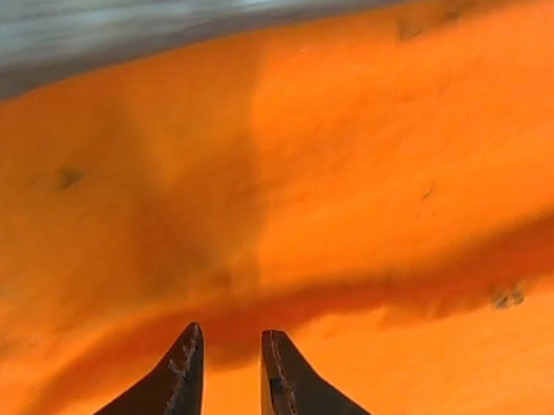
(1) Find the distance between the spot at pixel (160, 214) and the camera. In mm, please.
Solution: It's 135 millimetres away.
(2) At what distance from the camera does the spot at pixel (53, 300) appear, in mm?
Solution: Depth: 141 millimetres.
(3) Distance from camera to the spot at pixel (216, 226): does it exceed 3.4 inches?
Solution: Yes
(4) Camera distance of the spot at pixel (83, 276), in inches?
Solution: It's roughly 5.5 inches from the lens.
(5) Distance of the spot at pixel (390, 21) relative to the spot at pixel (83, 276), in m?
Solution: Approximately 0.091 metres.
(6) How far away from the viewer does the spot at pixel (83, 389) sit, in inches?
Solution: Approximately 6.2 inches.
